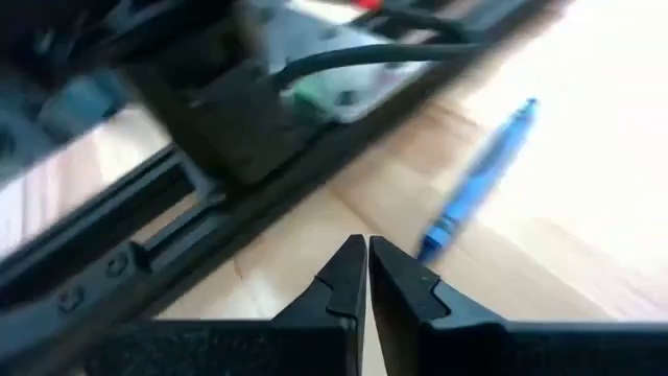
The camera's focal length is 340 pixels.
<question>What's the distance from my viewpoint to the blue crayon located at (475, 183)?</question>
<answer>Approximately 137 millimetres.</answer>
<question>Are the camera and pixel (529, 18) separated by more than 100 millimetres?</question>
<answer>Yes</answer>
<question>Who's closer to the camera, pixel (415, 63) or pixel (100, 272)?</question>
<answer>The closer one is pixel (100, 272).</answer>
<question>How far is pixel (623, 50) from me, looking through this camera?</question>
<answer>Pixel (623, 50) sits about 156 millimetres away.</answer>
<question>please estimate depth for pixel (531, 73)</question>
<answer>Estimated at 164 millimetres.</answer>
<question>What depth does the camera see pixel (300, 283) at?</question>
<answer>Roughly 134 millimetres.</answer>
